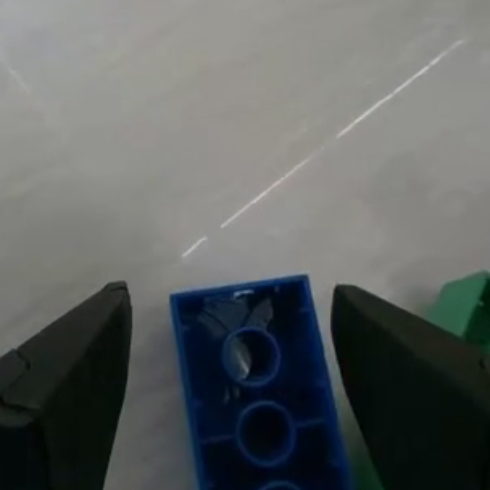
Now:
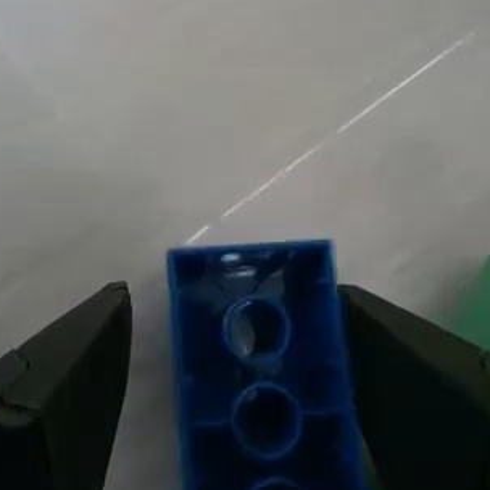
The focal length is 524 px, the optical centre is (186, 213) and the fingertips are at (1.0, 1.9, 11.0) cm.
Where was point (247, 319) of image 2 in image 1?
[243, 347]
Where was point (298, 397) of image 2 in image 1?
[292, 412]
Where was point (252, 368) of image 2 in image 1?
[250, 389]
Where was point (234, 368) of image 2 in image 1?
[235, 390]
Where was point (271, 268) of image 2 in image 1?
[257, 296]
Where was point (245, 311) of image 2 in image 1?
[241, 341]
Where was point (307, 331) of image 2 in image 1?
[294, 355]
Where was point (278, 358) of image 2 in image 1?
[271, 380]
